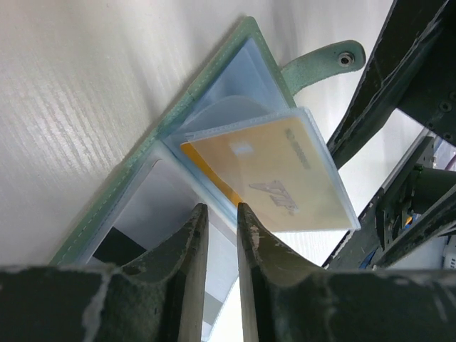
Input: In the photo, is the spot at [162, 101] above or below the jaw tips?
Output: above
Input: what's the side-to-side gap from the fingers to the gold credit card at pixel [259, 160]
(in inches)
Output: 0.6 inches right
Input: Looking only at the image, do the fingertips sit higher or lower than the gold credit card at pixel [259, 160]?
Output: lower
